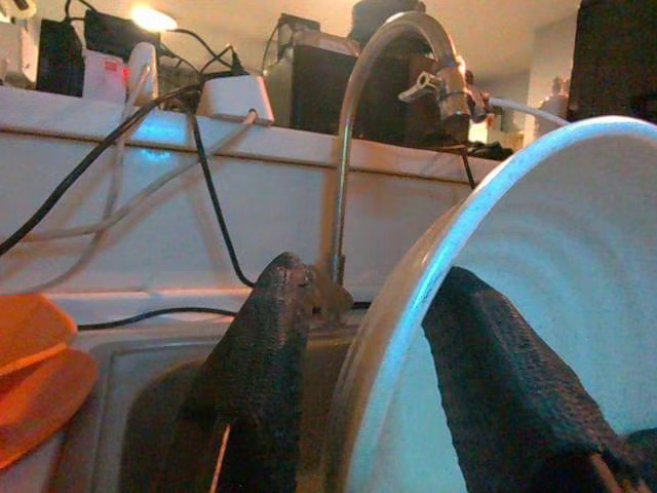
Prompt: How far from the camera would you say the point at (506, 446) is? No need to be exact.
Response: Approx. 60 millimeters.

Prompt: How far from the camera would you say the point at (461, 303) is? No need to be exact.
Response: Approx. 78 millimeters.

Prompt: How far from the camera would you say the point at (586, 198) is? No need to be exact.
Response: Approx. 125 millimeters.

Prompt: How far from the camera would you say the point at (458, 117) is? No need to be exact.
Response: Approx. 345 millimeters.

